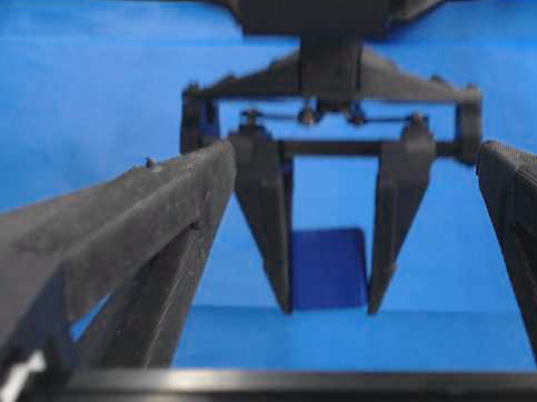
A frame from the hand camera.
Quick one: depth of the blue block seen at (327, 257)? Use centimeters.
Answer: Measured from the camera, the blue block seen at (327, 257) is 33.4 cm away.
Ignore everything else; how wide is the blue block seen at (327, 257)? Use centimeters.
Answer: Measured across, the blue block seen at (327, 257) comes to 3.4 cm.
